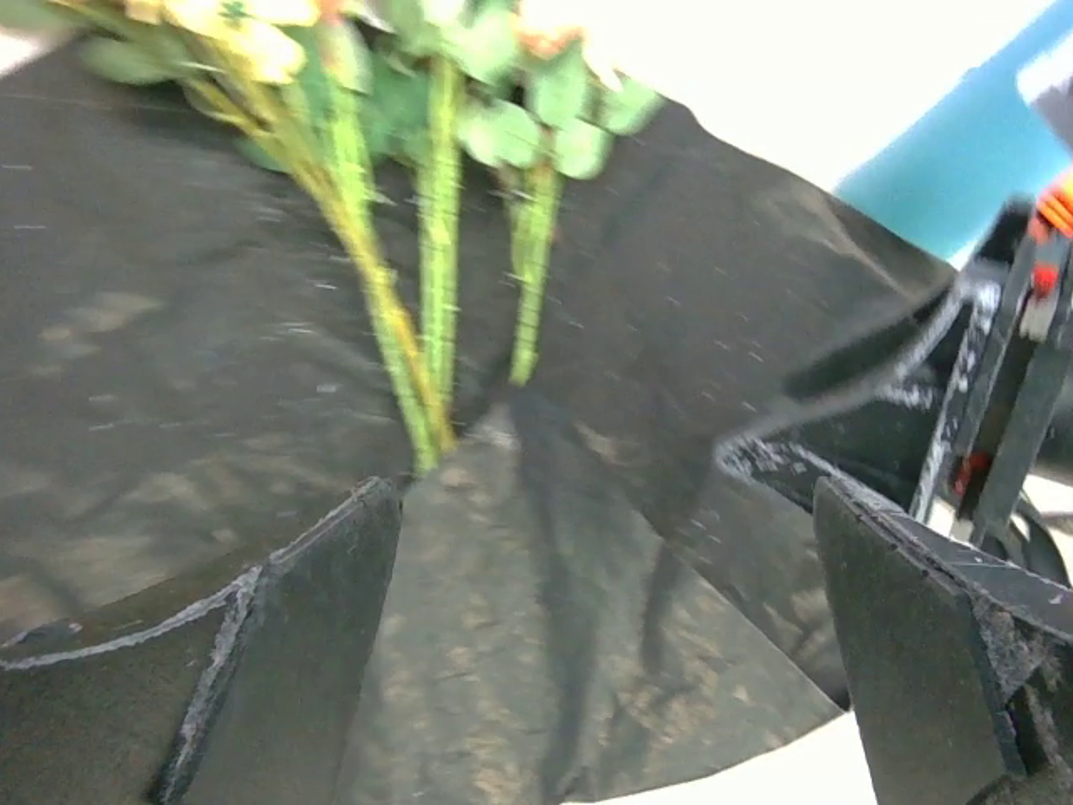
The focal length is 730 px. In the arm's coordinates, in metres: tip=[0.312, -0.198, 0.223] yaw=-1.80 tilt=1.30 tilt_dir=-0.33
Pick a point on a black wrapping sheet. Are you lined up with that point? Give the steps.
Black wrapping sheet: at (139, 418)
Where the gripper would land if lowered straight down: (460, 603)
Offset right in the image ≈ -0.139 m
Offset up in the image ≈ 0.075 m
Image right, in the arm's axes = (cos(yaw), sin(yaw)) = (cos(-1.80), sin(-1.80)) = (-0.227, -0.974)
Image up, in the arm's axes = (-sin(yaw), cos(yaw)) = (0.974, -0.227)
Move = offset right × image right + offset up × image up = -0.139 × (-0.227, -0.974) + 0.075 × (0.974, -0.227) = (0.105, 0.118) m
Goal = tip + move = (0.312, -0.198) + (0.105, 0.118) = (0.417, -0.080) m
Distance to move = √(0.105² + 0.118²) = 0.158 m
Lined up (within 0.02 m)? 0.158 ≥ 0.02, so no
